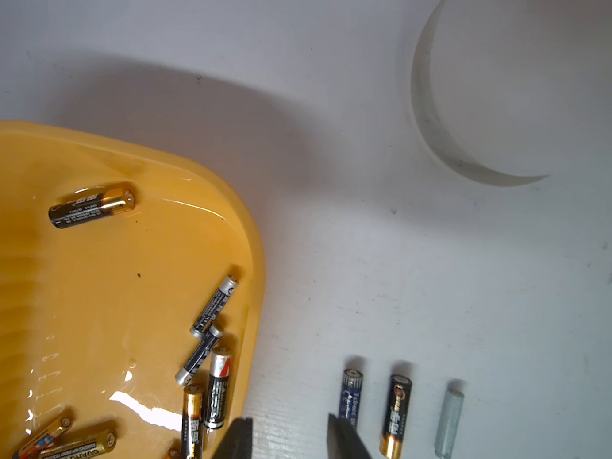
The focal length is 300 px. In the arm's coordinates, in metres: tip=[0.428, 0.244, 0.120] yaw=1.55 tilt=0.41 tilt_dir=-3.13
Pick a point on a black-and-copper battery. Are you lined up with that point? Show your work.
Black-and-copper battery: pixel (113, 202)
Where the gripper would land: (288, 335)
Error right in the picture ≈ -0.108 m
Error up in the picture ≈ 0.080 m
Picture right, in the arm's axes = (cos(yaw), sin(yaw)) = (cos(1.55), sin(1.55)) = (0.021, 1.000)
Picture up, in the arm's axes = (-sin(yaw), cos(yaw)) = (-1.000, 0.021)
Move = error right * picture right + error up * picture up = -0.108 * (0.021, 1.000) + 0.080 * (-1.000, 0.021) = (-0.082, -0.106) m
Goal = tip + move = (0.428, 0.244) + (-0.082, -0.106) = (0.346, 0.138) m
Distance to move = sqrt((-0.082)^2 + (-0.106)^2) = 0.134 m
Lined up (within 0.02 m)? 0.134 >= 0.02, so no
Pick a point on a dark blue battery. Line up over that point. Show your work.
Dark blue battery: pixel (352, 377)
Where the gripper would land: (288, 335)
Error right in the picture ≈ 0.041 m
Error up in the picture ≈ -0.023 m
Picture right, in the arm's axes = (cos(yaw), sin(yaw)) = (cos(1.55), sin(1.55)) = (0.021, 1.000)
Picture up, in the arm's axes = (-sin(yaw), cos(yaw)) = (-1.000, 0.021)
Move = error right * picture right + error up * picture up = 0.041 * (0.021, 1.000) + (-0.023) * (-1.000, 0.021) = (0.024, 0.041) m
Goal = tip + move = (0.428, 0.244) + (0.024, 0.041) = (0.452, 0.285) m
Distance to move = sqrt(0.024^2 + 0.041^2) = 0.048 m
Already lined up (within 0.02 m)? 0.048 >= 0.02, so no
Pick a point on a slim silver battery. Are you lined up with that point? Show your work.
Slim silver battery: pixel (452, 406)
Where the gripper would land: (288, 335)
Error right in the picture ≈ 0.110 m
Error up in the picture ≈ -0.043 m
Picture right, in the arm's axes = (cos(yaw), sin(yaw)) = (cos(1.55), sin(1.55)) = (0.021, 1.000)
Picture up, in the arm's axes = (-sin(yaw), cos(yaw)) = (-1.000, 0.021)
Move = error right * picture right + error up * picture up = 0.110 * (0.021, 1.000) + (-0.043) * (-1.000, 0.021) = (0.045, 0.109) m
Goal = tip + move = (0.428, 0.244) + (0.045, 0.109) = (0.473, 0.353) m
Distance to move = sqrt(0.045^2 + 0.109^2) = 0.118 m
Lined up (within 0.02 m)? 0.118 >= 0.02, so no
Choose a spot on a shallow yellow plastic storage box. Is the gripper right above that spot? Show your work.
Shallow yellow plastic storage box: pixel (45, 318)
Where the gripper would land: (288, 335)
Error right in the picture ≈ -0.164 m
Error up in the picture ≈ 0.010 m
Picture right, in the arm's axes = (cos(yaw), sin(yaw)) = (cos(1.55), sin(1.55)) = (0.021, 1.000)
Picture up, in the arm's axes = (-sin(yaw), cos(yaw)) = (-1.000, 0.021)
Move = error right * picture right + error up * picture up = -0.164 * (0.021, 1.000) + 0.010 * (-1.000, 0.021) = (-0.013, -0.164) m
Goal = tip + move = (0.428, 0.244) + (-0.013, -0.164) = (0.415, 0.080) m
Distance to move = sqrt((-0.013)^2 + (-0.164)^2) = 0.165 m
Lined up (within 0.02 m)? 0.165 >= 0.02, so no
